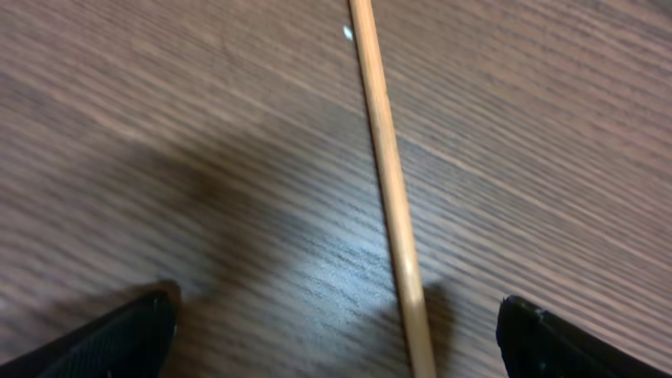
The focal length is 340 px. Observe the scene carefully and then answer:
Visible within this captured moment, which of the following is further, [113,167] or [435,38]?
[435,38]

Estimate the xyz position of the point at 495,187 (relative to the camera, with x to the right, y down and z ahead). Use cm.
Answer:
(5.9, -0.1, 12.8)

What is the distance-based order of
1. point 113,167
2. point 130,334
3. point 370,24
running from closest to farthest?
point 130,334
point 113,167
point 370,24

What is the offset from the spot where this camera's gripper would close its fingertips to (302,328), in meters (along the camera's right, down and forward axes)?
(-0.010, 0.009, 0.010)

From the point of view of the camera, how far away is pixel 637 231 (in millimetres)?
137

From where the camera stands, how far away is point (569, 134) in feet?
0.457

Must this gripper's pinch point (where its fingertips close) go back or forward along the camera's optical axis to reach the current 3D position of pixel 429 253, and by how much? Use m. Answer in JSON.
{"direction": "forward", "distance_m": 0.023}

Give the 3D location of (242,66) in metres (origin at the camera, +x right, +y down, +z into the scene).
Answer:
(-0.033, -0.042, 0.117)

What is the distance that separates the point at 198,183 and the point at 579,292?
5.58 inches

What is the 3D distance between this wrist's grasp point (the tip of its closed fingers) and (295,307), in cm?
1.7

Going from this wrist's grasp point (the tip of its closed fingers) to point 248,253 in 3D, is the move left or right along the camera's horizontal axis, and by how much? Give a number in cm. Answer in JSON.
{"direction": "left", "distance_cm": 2.7}

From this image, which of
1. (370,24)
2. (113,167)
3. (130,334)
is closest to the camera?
(130,334)

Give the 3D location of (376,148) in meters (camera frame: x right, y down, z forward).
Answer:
(0.014, -0.014, 0.120)

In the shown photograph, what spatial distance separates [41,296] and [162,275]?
31mm

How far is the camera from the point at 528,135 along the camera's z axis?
0.135 m

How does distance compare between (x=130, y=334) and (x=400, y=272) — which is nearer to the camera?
(x=130, y=334)

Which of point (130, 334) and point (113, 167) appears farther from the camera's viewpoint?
point (113, 167)

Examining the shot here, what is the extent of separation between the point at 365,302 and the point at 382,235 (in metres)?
0.023

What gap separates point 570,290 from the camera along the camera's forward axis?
0.126 metres

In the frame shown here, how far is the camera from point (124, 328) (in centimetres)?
7.4

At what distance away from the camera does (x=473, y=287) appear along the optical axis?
0.119m

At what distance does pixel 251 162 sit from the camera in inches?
4.40

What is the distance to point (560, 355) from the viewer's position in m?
0.071

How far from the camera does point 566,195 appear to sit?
133 mm

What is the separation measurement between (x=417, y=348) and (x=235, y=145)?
0.089 metres

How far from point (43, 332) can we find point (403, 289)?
0.104m

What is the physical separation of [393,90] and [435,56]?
0.024 meters
